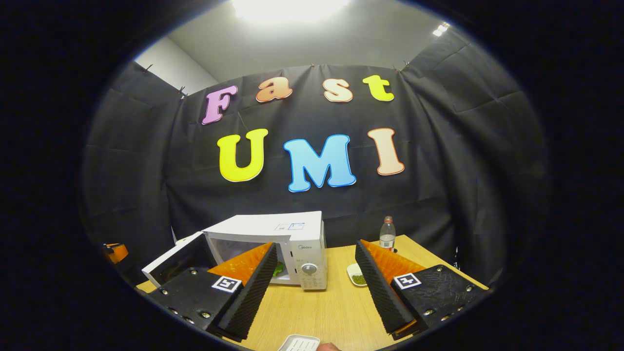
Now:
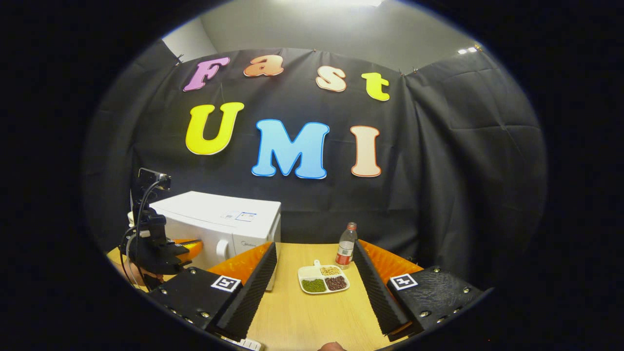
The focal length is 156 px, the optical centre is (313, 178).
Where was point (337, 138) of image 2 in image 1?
[358, 145]
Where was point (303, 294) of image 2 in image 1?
[356, 290]
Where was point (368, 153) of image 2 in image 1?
[389, 153]
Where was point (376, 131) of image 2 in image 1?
[391, 131]
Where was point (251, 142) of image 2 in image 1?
[282, 163]
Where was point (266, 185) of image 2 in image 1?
[304, 199]
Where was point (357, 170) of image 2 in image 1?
[383, 170]
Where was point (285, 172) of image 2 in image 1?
[319, 184]
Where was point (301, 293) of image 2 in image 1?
[354, 289]
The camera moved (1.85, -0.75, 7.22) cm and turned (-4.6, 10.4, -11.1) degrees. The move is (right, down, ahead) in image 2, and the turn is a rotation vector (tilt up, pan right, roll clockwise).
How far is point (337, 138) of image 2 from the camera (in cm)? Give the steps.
Same point in image 1: (358, 145)
Lens distortion: too large to triangulate
Depth by eye ≈ 72.2 cm
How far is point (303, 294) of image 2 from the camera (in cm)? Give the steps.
Same point in image 1: (356, 290)
Lens distortion: too large to triangulate
Depth by eye ≈ 33.5 cm
